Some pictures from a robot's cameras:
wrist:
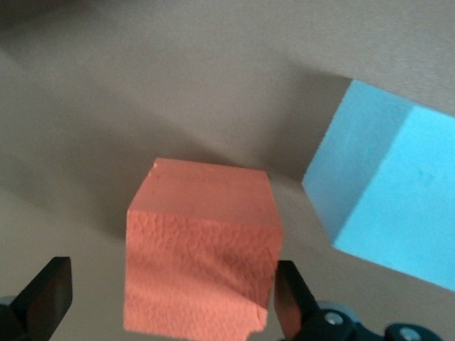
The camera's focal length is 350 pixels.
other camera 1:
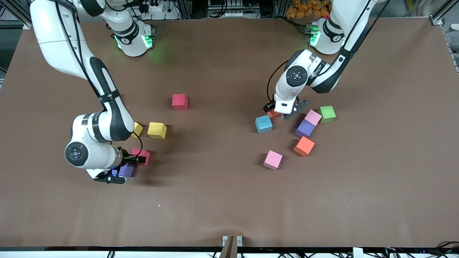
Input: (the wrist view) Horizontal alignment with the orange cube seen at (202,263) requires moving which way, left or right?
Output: My answer: right.
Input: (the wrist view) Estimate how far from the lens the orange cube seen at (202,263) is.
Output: Close to 13.0 cm.
